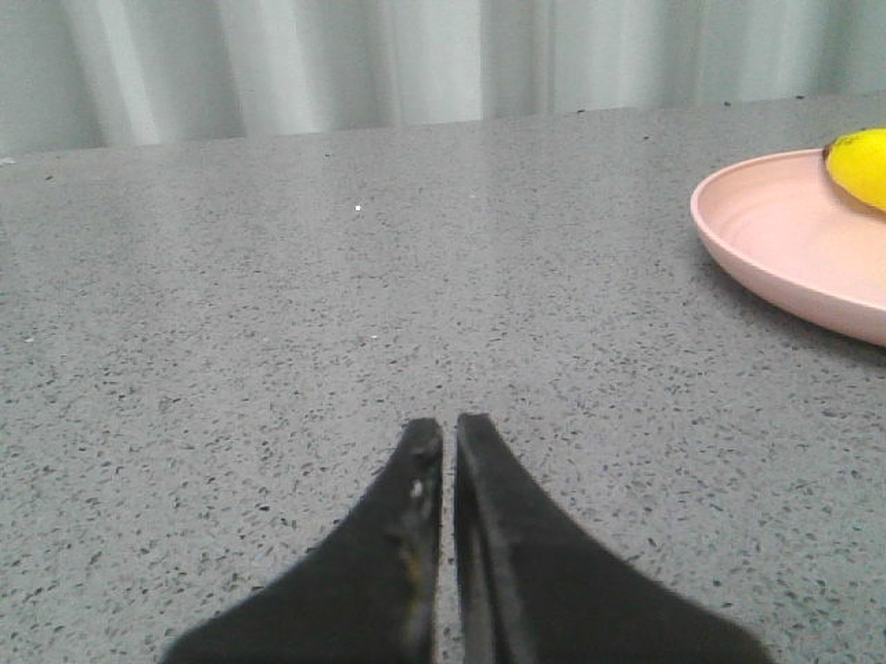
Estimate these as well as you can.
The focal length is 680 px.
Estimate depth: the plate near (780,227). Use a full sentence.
Judging by eye, the plate is 351 millimeters from the camera.
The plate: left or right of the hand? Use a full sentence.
Relative to the gripper, the plate is on the right.
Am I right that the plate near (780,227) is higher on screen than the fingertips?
Yes.
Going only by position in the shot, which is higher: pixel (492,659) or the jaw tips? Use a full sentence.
The jaw tips are higher in the shot.
